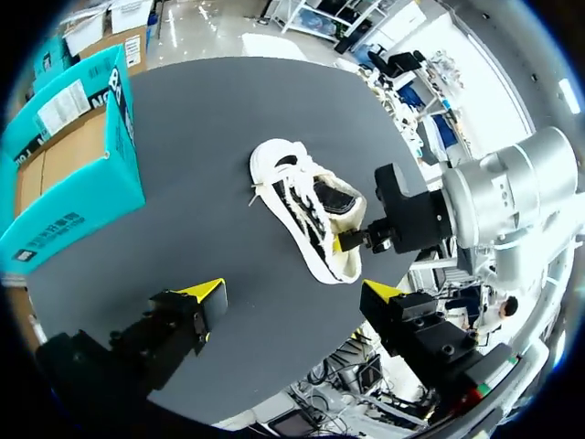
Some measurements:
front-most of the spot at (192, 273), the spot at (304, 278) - The spot at (192, 273)
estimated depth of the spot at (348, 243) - 265 mm
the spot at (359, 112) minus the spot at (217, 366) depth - 316 mm
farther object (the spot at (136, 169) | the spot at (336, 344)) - The spot at (336, 344)
